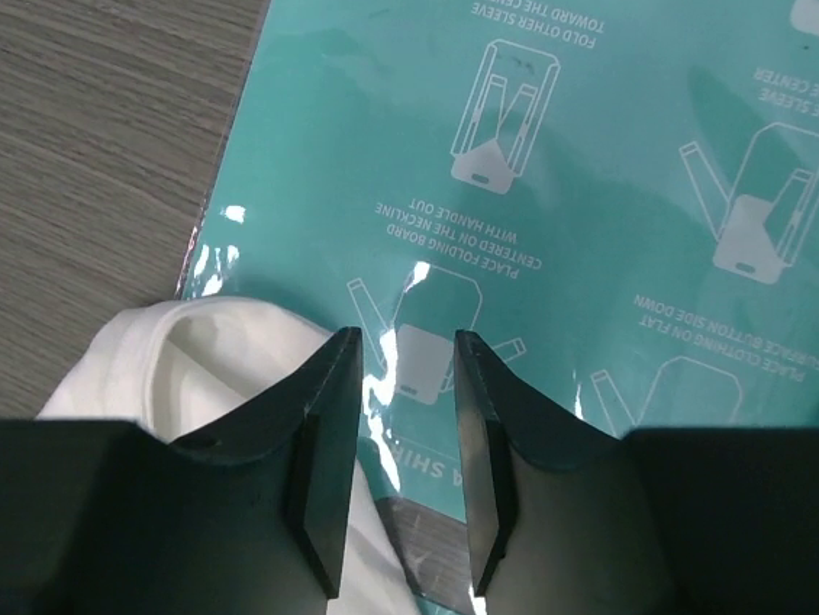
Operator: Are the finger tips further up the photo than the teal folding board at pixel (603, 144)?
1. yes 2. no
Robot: 2.
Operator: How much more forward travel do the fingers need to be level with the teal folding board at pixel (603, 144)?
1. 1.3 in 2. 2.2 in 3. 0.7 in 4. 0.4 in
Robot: 2.
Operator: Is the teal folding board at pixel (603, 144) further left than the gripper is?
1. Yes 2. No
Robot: 2.
